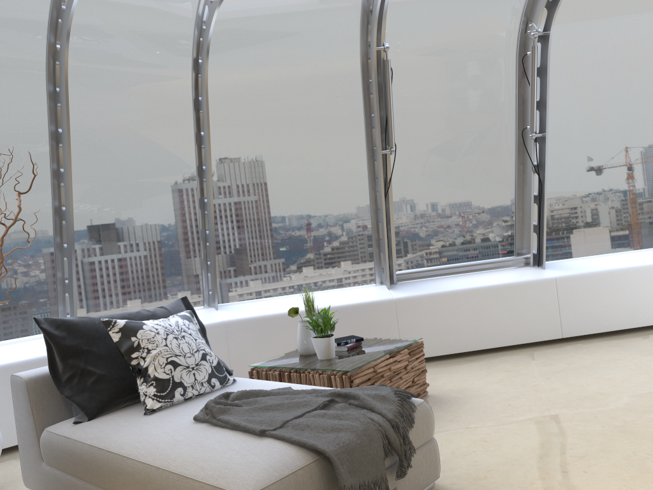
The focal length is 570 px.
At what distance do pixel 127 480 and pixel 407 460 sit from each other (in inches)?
46.4

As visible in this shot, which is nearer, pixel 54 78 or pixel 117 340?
pixel 117 340

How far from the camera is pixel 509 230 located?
569 cm

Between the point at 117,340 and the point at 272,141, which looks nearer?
the point at 117,340

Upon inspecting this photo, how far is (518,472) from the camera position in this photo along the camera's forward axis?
8.96 ft

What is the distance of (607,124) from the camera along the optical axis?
551 centimetres

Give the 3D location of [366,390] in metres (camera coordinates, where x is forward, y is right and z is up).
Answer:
(2.68, 0.19, -0.69)

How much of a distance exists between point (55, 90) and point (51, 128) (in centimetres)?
29

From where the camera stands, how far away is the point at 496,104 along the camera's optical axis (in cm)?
532

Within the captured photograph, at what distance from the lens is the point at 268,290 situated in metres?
5.55

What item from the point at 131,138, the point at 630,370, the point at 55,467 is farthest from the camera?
the point at 131,138

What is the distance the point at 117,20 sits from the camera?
14.0 feet

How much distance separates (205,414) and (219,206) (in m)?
2.92

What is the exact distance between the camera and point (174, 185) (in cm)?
502

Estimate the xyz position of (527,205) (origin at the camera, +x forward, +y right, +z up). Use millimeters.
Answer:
(5471, 1947, 386)

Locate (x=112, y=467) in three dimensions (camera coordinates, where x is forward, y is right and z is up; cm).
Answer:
(246, -93, -97)

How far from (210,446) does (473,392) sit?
7.87 feet

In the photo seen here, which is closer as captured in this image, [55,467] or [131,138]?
[55,467]

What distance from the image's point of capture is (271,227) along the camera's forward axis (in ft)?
17.7

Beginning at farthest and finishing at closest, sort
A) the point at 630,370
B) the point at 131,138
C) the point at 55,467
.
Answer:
1. the point at 131,138
2. the point at 630,370
3. the point at 55,467

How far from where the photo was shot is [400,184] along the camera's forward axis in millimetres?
5419

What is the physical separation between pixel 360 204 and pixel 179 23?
223 cm

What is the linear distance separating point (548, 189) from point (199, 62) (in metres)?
3.52
